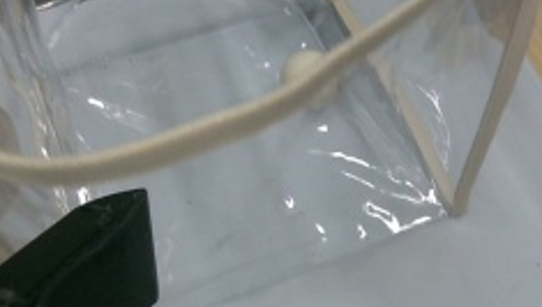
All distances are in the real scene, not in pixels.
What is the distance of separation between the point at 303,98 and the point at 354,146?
235 millimetres

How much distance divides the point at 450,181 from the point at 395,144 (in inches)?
1.90

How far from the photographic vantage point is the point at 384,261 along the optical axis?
0.321 m

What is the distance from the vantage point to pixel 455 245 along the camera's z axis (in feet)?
1.064

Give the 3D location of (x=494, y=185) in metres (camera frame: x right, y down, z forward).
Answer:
(0.162, 0.023, 0.345)

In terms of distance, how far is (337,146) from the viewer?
1.187 ft

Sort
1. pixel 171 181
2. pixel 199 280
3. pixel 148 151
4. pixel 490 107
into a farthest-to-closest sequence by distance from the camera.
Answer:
pixel 171 181 → pixel 199 280 → pixel 490 107 → pixel 148 151

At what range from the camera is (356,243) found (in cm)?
32.7

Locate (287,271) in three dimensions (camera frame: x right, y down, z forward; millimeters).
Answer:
(11, 76, 320)

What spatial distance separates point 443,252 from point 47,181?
269mm

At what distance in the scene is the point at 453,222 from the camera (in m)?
0.332

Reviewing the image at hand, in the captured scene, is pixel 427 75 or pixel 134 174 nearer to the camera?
pixel 134 174

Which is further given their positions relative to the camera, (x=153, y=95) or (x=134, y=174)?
(x=153, y=95)

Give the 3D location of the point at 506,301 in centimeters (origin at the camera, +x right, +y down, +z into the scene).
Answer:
(15.3, 9.6, 30.5)

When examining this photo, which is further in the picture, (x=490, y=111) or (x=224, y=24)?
(x=224, y=24)

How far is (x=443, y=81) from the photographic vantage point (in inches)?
15.17

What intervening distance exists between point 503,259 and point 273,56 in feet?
0.748

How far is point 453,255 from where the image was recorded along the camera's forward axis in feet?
1.055

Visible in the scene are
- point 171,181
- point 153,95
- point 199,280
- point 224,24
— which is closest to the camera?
point 199,280

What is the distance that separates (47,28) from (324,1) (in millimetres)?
214

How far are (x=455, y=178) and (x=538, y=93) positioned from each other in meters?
0.113

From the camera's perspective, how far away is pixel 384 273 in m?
0.317

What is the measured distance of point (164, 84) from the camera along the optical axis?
0.390 meters
